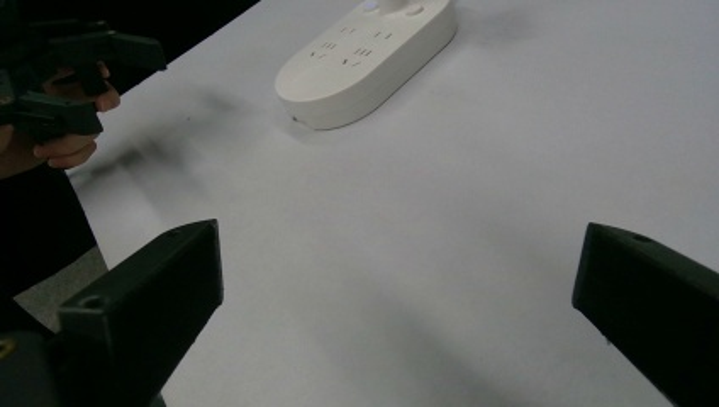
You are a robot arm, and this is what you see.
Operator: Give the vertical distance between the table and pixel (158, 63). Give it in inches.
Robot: Its height is 3 inches.
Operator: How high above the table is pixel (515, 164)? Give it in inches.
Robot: Its height is 0 inches.
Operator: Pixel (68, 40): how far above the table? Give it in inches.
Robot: Its height is 5 inches.
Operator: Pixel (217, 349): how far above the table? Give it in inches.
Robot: It's 0 inches up.
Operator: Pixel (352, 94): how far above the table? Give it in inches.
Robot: Its height is 1 inch.
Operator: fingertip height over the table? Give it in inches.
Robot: I'd estimate 3 inches.
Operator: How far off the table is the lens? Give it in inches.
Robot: The camera is at 7 inches.
